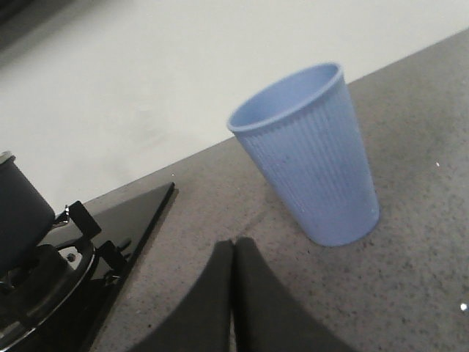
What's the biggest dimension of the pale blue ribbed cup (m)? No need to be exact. It's 0.12 m long.
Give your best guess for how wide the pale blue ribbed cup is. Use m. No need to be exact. 0.07 m, roughly.
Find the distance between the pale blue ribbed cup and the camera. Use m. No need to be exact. 0.20 m or so.
